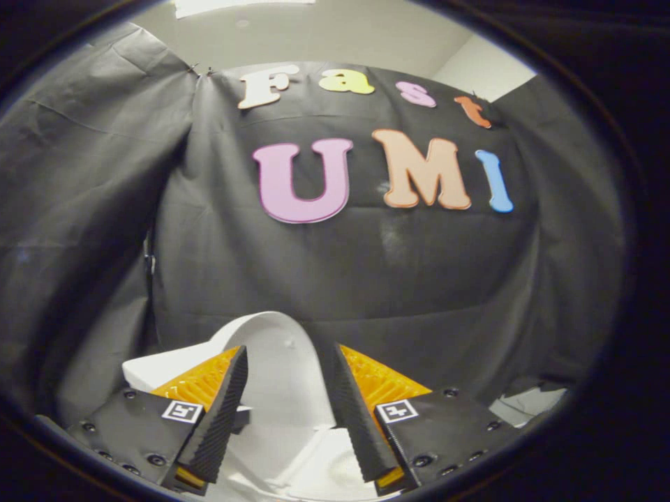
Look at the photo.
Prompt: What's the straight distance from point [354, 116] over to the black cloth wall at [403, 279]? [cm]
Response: About 63.0 cm

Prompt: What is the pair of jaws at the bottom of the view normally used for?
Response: The jaws are used for gripping and picking up objects.

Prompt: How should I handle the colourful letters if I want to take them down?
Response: Peel each letter off slowly by its edges so that neither it nor the surface behind it gets damaged.

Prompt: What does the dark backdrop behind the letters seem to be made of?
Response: Black fabric

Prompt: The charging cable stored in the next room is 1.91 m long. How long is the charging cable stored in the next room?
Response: The charging cable is 1.91 m long.

